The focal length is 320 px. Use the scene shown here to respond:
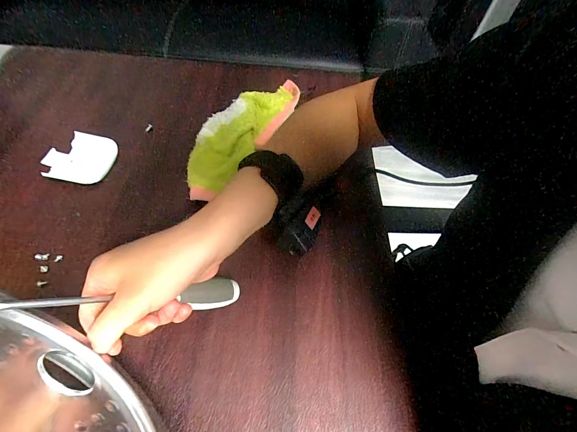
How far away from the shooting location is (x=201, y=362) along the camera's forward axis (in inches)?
10.96

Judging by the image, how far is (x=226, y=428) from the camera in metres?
0.25

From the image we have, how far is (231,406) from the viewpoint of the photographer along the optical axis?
261 mm

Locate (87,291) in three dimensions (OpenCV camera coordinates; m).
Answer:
(-0.146, 0.055, 0.229)

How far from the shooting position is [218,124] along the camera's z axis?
0.43m

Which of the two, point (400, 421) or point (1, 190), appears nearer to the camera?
point (400, 421)

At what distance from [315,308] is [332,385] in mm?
68

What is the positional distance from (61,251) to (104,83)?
0.30 m

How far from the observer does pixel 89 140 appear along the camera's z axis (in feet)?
1.38

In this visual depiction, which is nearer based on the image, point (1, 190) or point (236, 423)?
point (236, 423)

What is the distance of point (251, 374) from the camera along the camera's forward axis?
10.85 inches

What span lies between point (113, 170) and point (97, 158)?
0.100 feet

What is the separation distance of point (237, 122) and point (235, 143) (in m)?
0.03

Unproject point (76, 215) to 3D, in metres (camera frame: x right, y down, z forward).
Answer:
(-0.242, -0.001, 0.361)

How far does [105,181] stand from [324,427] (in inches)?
14.12

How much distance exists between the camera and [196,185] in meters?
0.37

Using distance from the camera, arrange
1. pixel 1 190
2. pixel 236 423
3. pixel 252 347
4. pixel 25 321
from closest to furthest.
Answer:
1. pixel 25 321
2. pixel 236 423
3. pixel 252 347
4. pixel 1 190

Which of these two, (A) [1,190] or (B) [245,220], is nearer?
(B) [245,220]

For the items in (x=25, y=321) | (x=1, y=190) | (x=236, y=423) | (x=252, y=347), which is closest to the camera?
(x=25, y=321)

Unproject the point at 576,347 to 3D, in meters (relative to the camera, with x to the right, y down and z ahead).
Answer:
(0.129, 0.059, 0.143)

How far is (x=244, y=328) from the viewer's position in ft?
0.97

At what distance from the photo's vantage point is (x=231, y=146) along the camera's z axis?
16.26 inches

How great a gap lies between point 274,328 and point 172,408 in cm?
10.4
